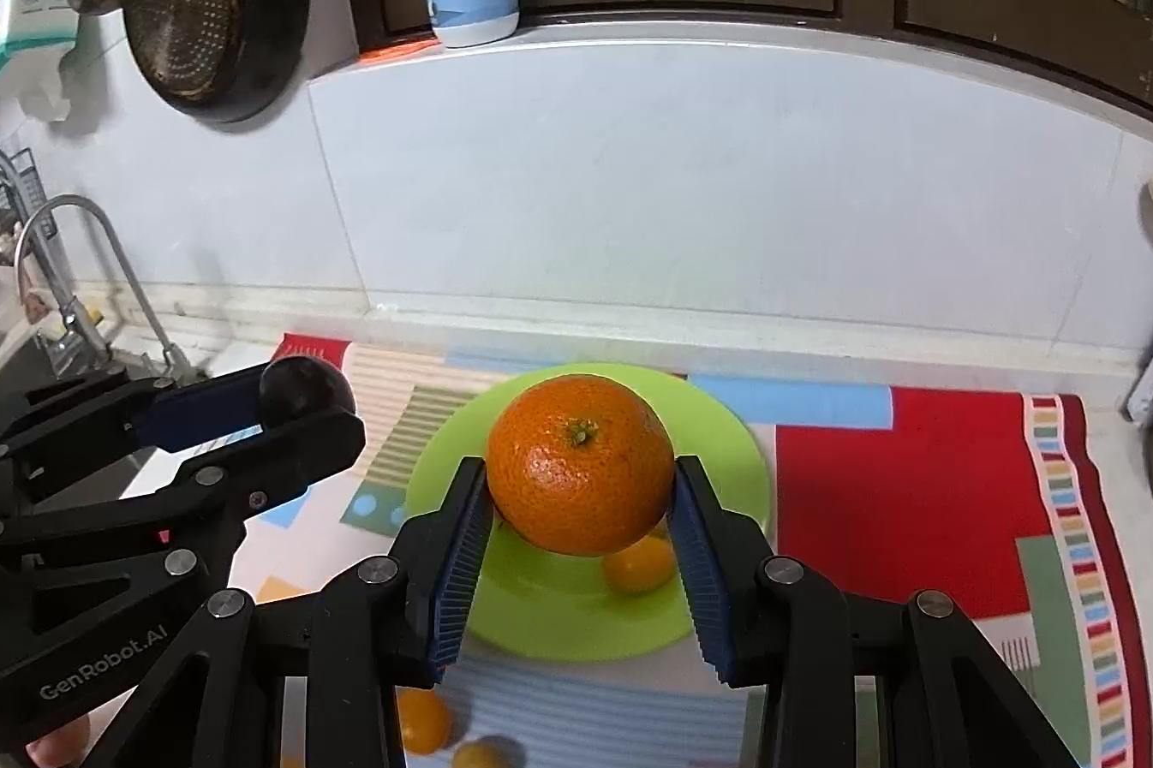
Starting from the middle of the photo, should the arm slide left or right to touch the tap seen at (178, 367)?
Left.
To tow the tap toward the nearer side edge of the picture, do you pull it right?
No.
